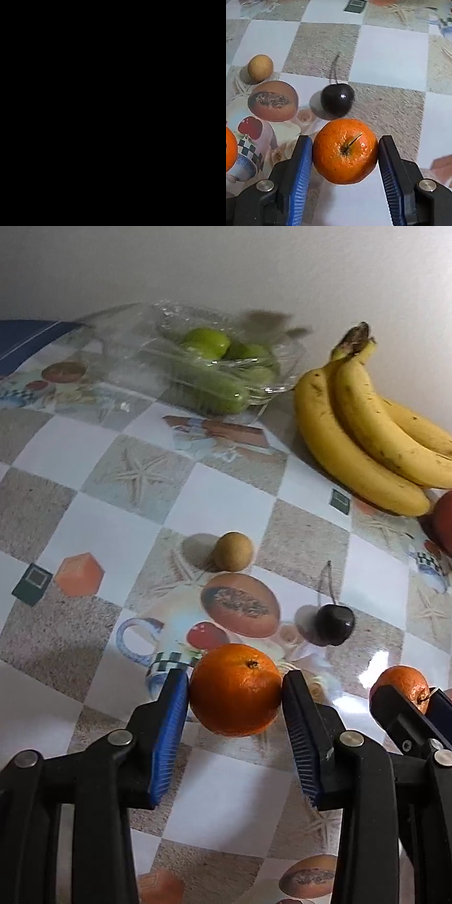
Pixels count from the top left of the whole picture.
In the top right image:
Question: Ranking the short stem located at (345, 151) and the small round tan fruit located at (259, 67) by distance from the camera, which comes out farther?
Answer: It's the small round tan fruit.

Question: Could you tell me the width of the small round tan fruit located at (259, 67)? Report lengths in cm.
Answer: About 2.5 cm across.

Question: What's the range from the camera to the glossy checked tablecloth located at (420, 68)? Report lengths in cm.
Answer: Depth: 19.6 cm.

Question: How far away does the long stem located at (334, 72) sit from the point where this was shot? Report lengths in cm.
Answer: It's 20.8 cm away.

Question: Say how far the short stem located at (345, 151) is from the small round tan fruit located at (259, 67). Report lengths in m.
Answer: About 0.128 m, straight-line.

